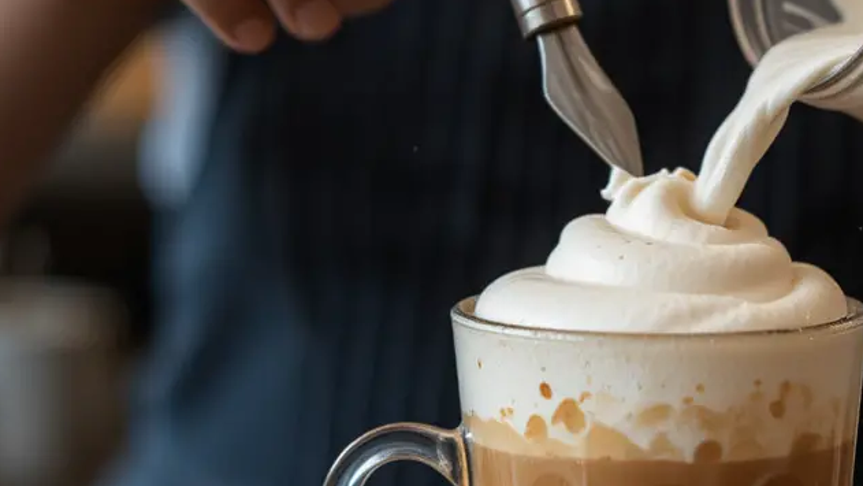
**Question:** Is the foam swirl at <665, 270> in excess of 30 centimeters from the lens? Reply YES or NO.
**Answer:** YES

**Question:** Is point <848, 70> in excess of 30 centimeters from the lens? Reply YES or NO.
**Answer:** YES

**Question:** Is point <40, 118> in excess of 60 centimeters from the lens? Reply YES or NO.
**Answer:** YES

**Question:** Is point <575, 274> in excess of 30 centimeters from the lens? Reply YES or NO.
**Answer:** YES

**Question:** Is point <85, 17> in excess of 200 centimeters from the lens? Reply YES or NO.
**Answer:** NO

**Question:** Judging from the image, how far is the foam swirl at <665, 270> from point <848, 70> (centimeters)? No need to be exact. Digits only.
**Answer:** 7

